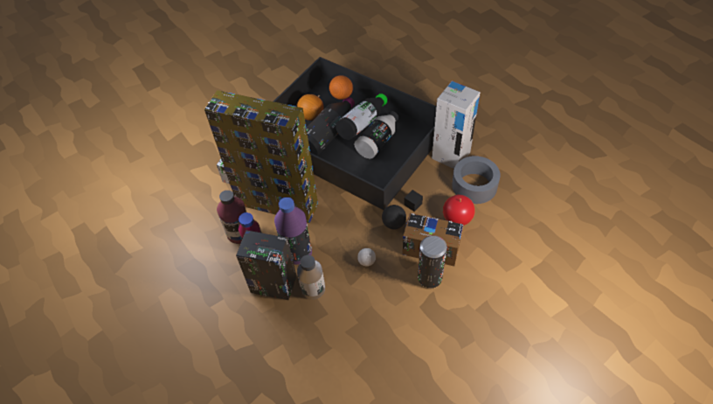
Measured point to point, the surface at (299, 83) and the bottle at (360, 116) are 0.8 feet apart.
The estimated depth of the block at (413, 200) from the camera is 4.6 feet.
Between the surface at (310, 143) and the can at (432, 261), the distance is 1.5 feet.
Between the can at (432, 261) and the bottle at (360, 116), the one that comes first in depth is the can.
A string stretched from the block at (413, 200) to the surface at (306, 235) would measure 0.9 feet.
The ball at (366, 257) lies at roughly 4.3 feet from the camera.
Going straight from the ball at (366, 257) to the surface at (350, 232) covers 0.3 feet.
